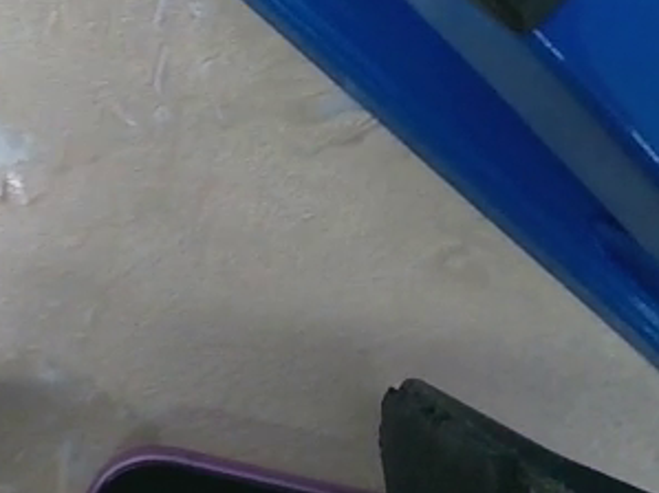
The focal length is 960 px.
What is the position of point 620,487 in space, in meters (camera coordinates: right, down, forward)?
(0.030, 0.025, 0.108)

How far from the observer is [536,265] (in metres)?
0.164

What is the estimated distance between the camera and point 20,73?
0.152 meters

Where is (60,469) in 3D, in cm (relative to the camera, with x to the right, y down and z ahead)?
(-4.4, 3.7, 15.2)

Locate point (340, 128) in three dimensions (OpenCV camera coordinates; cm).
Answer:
(0.1, -1.9, 16.0)

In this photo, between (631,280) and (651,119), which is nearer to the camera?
(651,119)

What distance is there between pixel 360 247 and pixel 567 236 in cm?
3.1

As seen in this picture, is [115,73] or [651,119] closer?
[651,119]

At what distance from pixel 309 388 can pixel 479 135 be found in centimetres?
4.7

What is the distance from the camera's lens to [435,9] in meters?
0.126

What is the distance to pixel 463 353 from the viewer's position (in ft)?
0.531

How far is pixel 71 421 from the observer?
0.152 m

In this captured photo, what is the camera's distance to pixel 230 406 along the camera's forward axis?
0.156 m

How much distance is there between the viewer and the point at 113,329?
0.153m

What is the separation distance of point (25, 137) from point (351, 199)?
5.4 cm

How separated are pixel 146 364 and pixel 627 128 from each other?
0.078 metres

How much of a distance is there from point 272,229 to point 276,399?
0.028 meters

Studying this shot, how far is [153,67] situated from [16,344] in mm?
51

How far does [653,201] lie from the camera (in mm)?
127

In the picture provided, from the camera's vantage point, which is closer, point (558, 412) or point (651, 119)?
point (651, 119)

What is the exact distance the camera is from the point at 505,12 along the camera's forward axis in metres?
0.111
